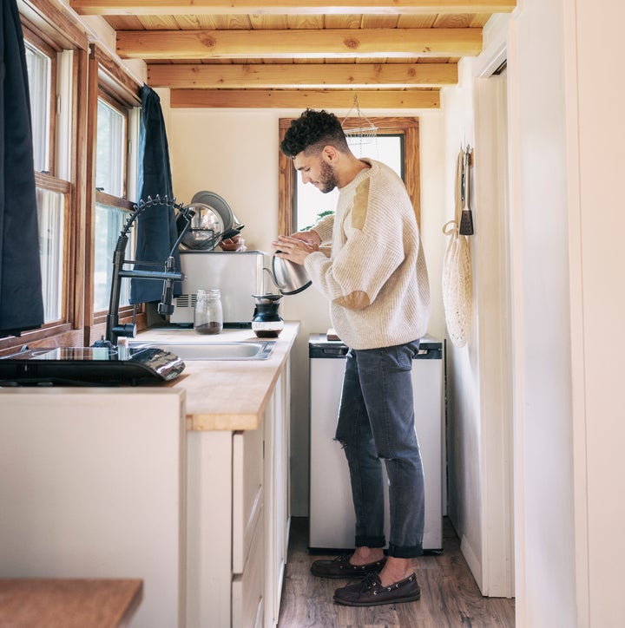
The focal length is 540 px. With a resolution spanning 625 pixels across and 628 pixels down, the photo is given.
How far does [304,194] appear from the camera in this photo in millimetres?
3094

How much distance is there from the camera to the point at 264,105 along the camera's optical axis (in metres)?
2.98

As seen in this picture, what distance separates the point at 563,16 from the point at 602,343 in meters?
0.78

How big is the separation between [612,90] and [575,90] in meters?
0.08

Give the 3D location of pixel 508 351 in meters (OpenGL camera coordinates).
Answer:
(0.80, -0.15, -2.23)

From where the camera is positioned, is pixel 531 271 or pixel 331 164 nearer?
pixel 531 271

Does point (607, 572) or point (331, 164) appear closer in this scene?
point (607, 572)

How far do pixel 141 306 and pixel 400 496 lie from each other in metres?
1.52

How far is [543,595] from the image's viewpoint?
1495mm

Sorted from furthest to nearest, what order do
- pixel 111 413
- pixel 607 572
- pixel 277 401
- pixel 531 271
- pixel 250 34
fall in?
pixel 250 34 → pixel 277 401 → pixel 531 271 → pixel 607 572 → pixel 111 413

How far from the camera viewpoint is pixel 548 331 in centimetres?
145

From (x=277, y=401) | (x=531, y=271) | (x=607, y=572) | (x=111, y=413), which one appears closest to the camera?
(x=111, y=413)

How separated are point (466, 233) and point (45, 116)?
5.53 ft

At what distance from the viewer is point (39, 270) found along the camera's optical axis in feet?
4.96

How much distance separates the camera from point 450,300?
2373mm

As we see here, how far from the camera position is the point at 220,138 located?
3.06 metres

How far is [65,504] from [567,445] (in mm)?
1121

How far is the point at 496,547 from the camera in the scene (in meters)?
2.21

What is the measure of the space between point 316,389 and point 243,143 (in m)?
1.49

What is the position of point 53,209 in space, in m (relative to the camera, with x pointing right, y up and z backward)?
(-0.92, 0.37, -1.92)

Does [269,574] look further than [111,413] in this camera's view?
Yes

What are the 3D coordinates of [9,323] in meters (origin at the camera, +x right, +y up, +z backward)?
(-0.79, -0.03, -1.43)

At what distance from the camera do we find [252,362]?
5.24 ft
